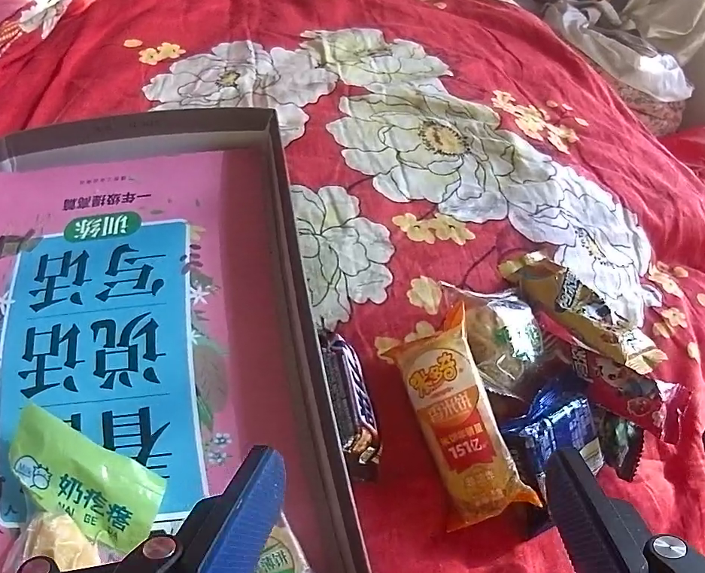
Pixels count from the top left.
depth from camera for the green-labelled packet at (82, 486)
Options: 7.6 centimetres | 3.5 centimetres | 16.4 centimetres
16.4 centimetres
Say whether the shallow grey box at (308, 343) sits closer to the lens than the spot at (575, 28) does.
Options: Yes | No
Yes
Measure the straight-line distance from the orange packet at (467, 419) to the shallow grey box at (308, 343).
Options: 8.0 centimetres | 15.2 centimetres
8.0 centimetres
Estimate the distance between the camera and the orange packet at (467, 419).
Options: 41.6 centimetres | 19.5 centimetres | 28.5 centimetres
19.5 centimetres
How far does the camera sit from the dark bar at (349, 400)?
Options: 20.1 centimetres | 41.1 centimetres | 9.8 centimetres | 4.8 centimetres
20.1 centimetres
